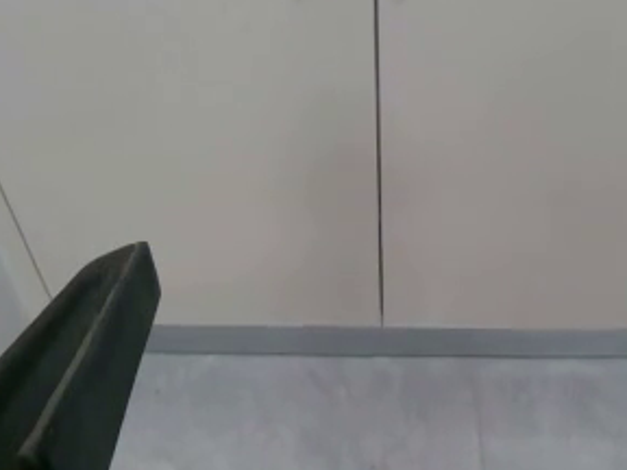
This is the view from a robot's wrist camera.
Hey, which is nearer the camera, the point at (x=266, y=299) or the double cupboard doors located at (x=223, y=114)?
The double cupboard doors located at (x=223, y=114), I think.
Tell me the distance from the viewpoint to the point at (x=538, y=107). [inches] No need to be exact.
About 27 inches from the camera.
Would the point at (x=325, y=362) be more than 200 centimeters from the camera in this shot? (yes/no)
No.
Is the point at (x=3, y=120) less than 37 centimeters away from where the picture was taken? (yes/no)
No.
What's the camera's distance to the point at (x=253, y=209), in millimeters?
The point at (x=253, y=209) sits about 804 millimeters away.
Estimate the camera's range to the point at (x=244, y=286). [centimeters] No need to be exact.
It's roughly 88 centimeters from the lens.
